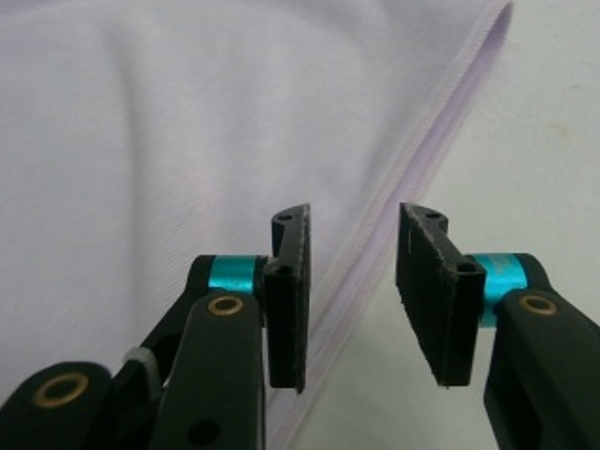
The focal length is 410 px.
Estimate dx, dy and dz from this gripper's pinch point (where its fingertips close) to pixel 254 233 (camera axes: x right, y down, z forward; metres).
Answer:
(-0.030, -0.003, 0.045)

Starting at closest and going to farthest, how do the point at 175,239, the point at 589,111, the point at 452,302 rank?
1. the point at 452,302
2. the point at 175,239
3. the point at 589,111

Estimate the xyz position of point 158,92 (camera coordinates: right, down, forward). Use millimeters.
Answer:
(-73, -68, 212)

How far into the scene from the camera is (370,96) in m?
0.20

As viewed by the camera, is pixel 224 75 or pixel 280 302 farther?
pixel 224 75

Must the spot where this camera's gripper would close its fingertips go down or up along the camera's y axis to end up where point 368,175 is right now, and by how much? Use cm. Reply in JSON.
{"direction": "up", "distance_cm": 2.7}

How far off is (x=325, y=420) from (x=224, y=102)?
152 millimetres

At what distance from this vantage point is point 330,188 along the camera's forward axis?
0.17 meters

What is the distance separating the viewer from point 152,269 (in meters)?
0.15

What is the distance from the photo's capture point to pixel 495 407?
0.224 feet

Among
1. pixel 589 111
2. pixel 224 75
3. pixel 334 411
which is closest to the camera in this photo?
pixel 334 411

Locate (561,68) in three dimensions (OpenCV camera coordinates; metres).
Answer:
(0.131, -0.078, 0.198)

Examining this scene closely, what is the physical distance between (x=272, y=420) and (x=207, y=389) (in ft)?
0.25

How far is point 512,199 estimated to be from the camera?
15.6 cm

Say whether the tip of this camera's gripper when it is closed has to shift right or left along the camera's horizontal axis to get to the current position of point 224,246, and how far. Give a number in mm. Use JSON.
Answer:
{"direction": "left", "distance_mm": 41}

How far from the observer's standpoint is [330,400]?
0.397ft

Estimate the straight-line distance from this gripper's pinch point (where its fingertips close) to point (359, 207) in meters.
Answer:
0.05

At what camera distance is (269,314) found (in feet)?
0.25

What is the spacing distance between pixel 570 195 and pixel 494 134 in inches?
1.62

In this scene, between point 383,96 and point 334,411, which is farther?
point 383,96

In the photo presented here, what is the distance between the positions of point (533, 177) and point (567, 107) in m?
0.05

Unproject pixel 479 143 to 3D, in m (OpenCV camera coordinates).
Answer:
(0.077, -0.035, 0.174)

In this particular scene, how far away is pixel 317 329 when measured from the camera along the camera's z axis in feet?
0.44

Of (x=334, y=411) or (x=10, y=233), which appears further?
(x=10, y=233)

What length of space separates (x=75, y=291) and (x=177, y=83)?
4.70 inches

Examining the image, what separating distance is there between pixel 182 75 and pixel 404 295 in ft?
0.58

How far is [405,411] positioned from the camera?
0.385ft
